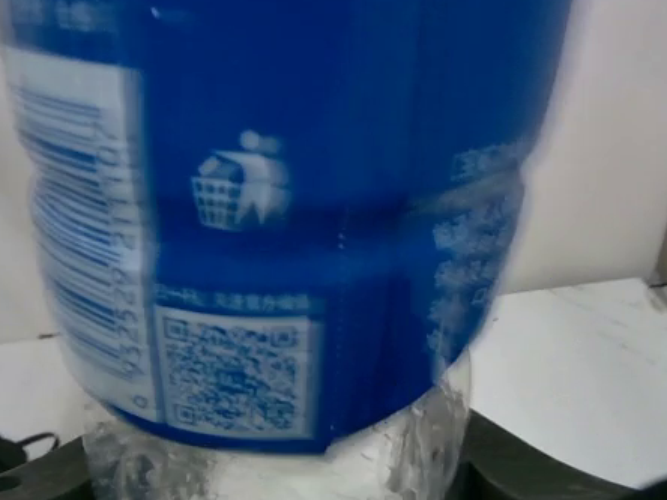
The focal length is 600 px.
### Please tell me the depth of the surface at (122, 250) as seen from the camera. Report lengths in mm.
The surface at (122, 250) sits about 61 mm away.

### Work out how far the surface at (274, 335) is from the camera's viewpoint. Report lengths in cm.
6.1 cm or so.

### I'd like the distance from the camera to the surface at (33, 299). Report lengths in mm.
Maybe 716 mm.

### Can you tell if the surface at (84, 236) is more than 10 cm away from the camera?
No

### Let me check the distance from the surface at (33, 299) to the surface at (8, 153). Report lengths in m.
That's roughly 0.191 m.

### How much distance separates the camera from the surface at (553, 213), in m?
Close to 0.759 m.

